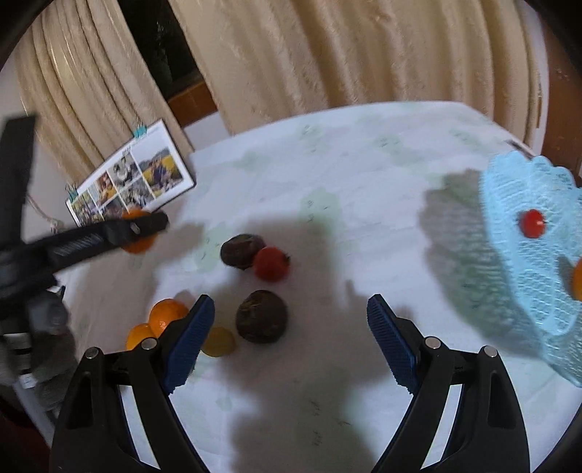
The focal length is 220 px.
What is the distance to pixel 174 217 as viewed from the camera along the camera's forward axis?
320 millimetres

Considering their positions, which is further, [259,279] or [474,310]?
[259,279]

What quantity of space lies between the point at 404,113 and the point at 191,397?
0.498 metres

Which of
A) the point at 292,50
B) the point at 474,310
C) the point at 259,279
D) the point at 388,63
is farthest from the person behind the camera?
the point at 292,50

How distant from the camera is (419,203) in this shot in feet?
0.616

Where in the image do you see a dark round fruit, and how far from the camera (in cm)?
(261, 317), 14.2 cm

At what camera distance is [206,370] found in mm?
144

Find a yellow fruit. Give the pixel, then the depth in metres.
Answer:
(218, 342), 0.142 metres

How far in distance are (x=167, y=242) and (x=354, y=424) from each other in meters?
0.297

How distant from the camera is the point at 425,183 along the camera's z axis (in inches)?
8.01

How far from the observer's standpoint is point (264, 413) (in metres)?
0.113

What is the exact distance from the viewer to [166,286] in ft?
0.724

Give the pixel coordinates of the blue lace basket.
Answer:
(509,262)

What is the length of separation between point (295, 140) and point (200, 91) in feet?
1.557

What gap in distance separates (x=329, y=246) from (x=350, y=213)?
0.044m

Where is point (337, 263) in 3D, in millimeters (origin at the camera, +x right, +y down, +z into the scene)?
(39, 20, 176)

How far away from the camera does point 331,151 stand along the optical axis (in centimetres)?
29.6

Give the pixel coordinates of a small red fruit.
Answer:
[533, 222]

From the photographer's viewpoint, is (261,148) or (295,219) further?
(261,148)

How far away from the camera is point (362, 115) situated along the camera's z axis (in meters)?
0.349

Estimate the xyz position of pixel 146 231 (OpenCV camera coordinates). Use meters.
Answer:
(-0.105, -0.004, 0.142)
